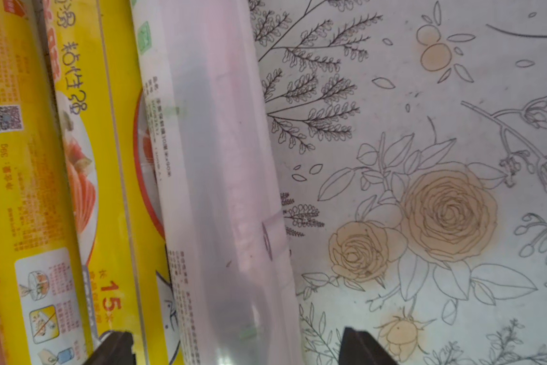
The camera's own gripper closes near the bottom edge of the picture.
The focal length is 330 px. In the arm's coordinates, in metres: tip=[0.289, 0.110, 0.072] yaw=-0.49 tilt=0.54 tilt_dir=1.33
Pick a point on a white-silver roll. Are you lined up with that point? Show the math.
White-silver roll: at (218, 186)
Where the gripper would land: (244, 329)
Offset right in the image ≈ -0.009 m
Offset up in the image ≈ 0.046 m
Image right, in the arm's axes = (cos(yaw), sin(yaw)) = (cos(-0.49), sin(-0.49)) = (0.882, -0.471)
Image up, in the arm's axes = (-sin(yaw), cos(yaw)) = (0.471, 0.882)
Move = offset right × image right + offset up × image up = -0.009 × (0.882, -0.471) + 0.046 × (0.471, 0.882) = (0.014, 0.045) m
New position = tip + move = (0.289, 0.110) + (0.014, 0.045) = (0.303, 0.155) m
Distance to move = √(0.014² + 0.045²) = 0.047 m
Lined up (within 0.02 m)? 0.047 ≥ 0.02, so no
